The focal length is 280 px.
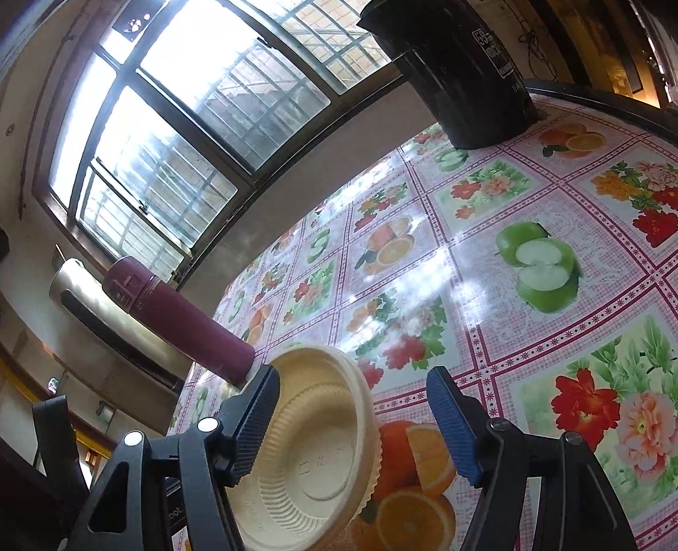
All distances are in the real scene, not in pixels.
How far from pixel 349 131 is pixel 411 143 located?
660 mm

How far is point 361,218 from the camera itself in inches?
15.65

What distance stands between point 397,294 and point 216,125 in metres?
1.472

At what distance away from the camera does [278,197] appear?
123.1 cm

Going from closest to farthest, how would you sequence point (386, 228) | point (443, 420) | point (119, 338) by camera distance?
point (443, 420) → point (386, 228) → point (119, 338)

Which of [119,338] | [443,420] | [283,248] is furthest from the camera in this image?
[119,338]

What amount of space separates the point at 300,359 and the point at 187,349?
0.207 m

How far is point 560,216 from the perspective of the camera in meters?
0.152

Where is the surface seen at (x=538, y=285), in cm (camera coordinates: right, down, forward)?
(12.2, 0.4, 13.8)

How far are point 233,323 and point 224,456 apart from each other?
478mm

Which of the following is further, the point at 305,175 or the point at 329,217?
the point at 305,175

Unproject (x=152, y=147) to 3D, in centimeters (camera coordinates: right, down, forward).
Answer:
(-109.8, -77.3, 122.6)

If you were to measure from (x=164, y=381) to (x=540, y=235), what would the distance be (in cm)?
215.8

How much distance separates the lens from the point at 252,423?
0.080 meters

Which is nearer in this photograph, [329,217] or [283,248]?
[329,217]

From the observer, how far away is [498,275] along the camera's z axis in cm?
16.7

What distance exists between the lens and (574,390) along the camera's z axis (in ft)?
0.282

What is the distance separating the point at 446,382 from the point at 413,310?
0.372 feet

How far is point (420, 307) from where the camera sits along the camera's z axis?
0.200m

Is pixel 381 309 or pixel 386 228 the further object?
pixel 386 228

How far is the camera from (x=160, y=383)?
1583mm

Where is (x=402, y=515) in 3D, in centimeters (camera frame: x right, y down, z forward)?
(3.2, 12.4, 10.1)

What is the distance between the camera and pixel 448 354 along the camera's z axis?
0.512 ft
